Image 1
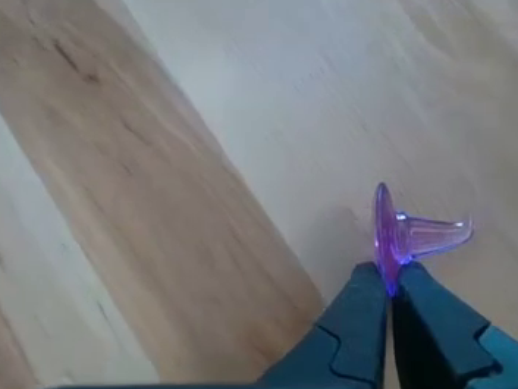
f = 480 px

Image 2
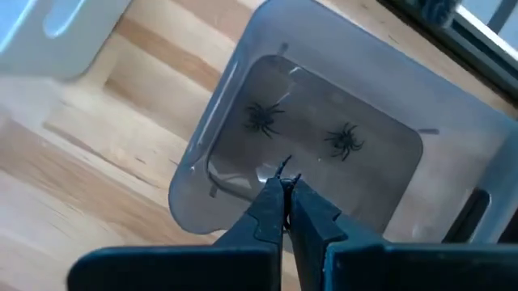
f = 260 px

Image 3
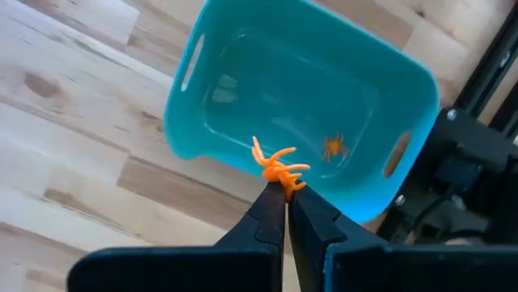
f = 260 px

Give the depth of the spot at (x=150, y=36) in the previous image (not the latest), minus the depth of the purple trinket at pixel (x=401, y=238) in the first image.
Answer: 95 mm.
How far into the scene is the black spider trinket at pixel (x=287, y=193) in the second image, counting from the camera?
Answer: 94 mm.
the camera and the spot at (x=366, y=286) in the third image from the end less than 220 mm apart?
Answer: Yes.
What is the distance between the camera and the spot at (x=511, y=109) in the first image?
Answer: 103 mm.
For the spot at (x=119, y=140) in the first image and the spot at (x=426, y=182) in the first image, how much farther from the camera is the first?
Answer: 22 mm.
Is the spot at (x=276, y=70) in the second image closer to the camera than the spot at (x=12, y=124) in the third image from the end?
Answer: No.
